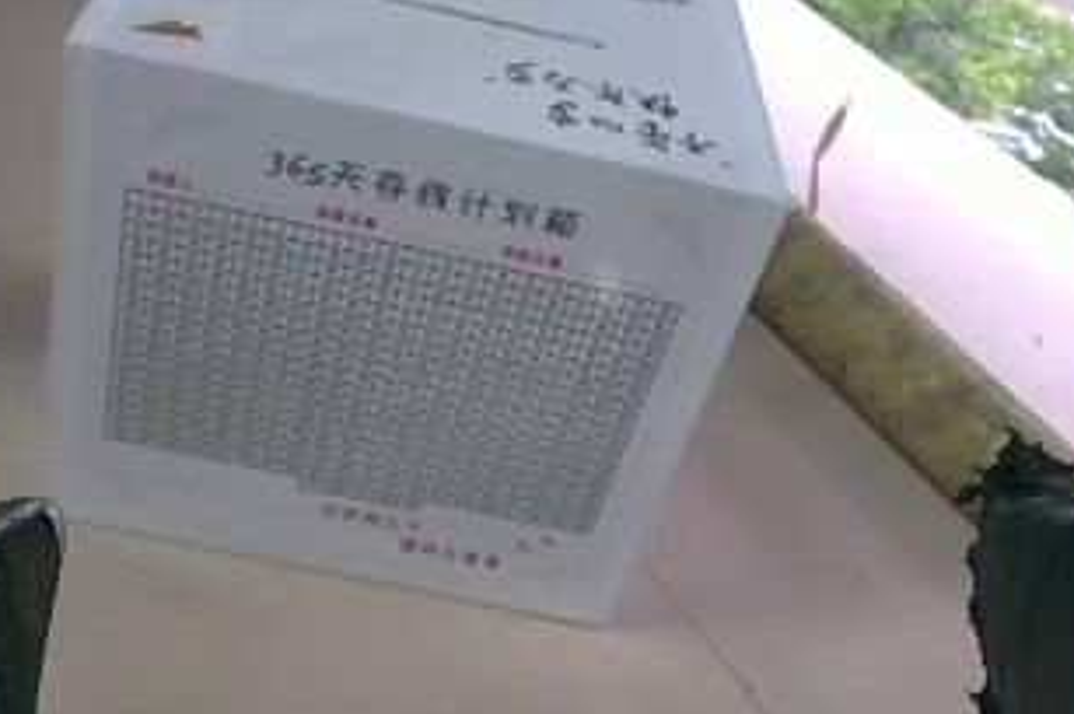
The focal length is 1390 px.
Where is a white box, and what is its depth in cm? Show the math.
Pixel: (435, 194)
Opposite edges: (72, 182), (737, 318)
Size in pixels = √((737 − 72)² + (318 − 182)²) = 679 px
Real size ≈ 15.1 cm
Distance = focal length × real size / size in pixels = 1390 × 15.1 / 679 = 30.9 cm
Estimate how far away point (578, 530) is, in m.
0.34
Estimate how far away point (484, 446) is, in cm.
33.1
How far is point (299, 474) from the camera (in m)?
0.34
